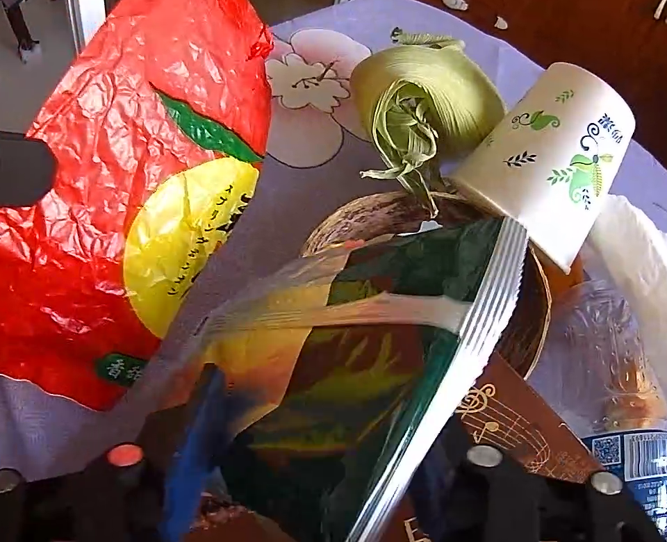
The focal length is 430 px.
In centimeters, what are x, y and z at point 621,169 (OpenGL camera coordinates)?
(27.4, 9.4, -32.9)

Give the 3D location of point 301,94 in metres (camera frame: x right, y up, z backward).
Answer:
(-0.020, 0.117, -0.267)

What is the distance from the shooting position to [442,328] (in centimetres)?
8.4

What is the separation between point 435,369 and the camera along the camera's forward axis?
0.255 ft

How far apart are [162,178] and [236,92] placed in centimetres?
4.3

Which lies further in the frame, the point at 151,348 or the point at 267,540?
the point at 151,348

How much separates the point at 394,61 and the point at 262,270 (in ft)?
0.356

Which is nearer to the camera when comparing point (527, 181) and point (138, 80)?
point (138, 80)

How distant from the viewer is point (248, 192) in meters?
0.144

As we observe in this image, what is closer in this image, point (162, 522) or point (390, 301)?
point (162, 522)

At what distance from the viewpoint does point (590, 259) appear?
0.583ft

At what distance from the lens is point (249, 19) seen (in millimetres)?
145

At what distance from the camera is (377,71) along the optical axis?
0.504 ft

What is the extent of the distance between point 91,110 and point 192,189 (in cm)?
4.0

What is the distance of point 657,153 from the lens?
1029mm

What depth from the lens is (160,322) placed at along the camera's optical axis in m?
0.131

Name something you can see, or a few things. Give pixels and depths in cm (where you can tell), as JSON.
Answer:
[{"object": "clear plastic bottle", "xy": [625, 447]}, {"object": "dark green foil wrapper", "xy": [368, 378], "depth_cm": 8.6}, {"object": "round woven basket", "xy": [535, 308], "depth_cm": 16.7}]

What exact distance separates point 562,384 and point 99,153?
0.227 metres
